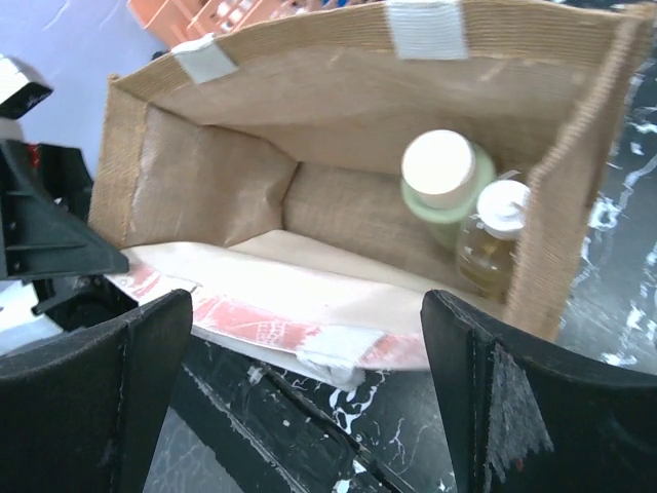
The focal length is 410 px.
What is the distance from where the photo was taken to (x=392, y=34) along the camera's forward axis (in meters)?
0.21

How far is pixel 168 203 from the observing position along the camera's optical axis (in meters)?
0.36

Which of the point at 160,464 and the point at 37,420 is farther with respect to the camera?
the point at 160,464

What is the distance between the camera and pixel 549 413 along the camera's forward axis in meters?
0.07

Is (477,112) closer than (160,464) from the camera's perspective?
Yes

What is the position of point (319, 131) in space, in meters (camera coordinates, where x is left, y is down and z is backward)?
(0.009, -0.111, -0.378)

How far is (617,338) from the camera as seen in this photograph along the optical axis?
13.24 inches

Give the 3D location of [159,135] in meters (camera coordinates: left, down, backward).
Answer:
(0.143, -0.097, -0.339)

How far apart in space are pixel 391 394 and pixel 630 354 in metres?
0.21

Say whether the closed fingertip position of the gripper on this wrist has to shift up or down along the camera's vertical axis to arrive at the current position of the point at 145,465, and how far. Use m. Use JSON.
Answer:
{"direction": "down", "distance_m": 0.042}

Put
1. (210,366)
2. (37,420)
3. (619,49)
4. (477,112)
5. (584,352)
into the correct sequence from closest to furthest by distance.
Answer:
(37,420), (619,49), (477,112), (584,352), (210,366)

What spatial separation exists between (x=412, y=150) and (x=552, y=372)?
233 mm

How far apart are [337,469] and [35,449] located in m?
0.41

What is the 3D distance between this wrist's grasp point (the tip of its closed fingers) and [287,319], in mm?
108

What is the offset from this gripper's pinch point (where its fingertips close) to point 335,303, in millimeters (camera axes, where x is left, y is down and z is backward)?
(-12, 18, -119)

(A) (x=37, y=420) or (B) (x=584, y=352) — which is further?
(B) (x=584, y=352)

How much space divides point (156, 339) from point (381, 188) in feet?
1.22

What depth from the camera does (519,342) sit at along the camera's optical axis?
92 mm

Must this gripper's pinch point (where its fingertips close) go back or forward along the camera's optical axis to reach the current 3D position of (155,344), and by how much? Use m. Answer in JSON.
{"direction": "back", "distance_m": 0.036}

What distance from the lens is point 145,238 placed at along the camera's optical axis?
1.154ft

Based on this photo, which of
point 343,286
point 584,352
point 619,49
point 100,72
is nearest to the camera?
point 619,49

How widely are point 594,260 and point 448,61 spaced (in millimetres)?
247

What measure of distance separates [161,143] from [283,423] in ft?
1.06

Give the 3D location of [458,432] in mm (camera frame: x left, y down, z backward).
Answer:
(-36, 51, -111)

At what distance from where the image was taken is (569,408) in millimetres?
62

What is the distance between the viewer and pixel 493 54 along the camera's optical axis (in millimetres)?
199

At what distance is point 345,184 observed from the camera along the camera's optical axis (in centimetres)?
47.7
